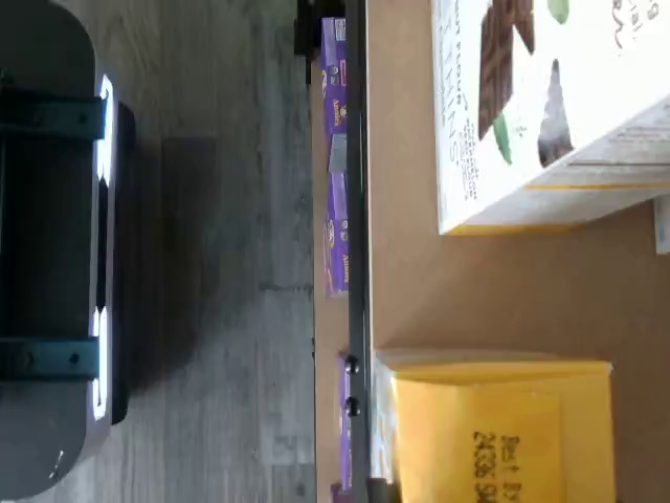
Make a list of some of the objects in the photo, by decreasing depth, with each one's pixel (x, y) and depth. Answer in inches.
purple box: [333, 41], 29.0 in
purple box: [335, 244], 28.7 in
purple box: [345, 469], 27.7 in
white box: [550, 114], 5.8 in

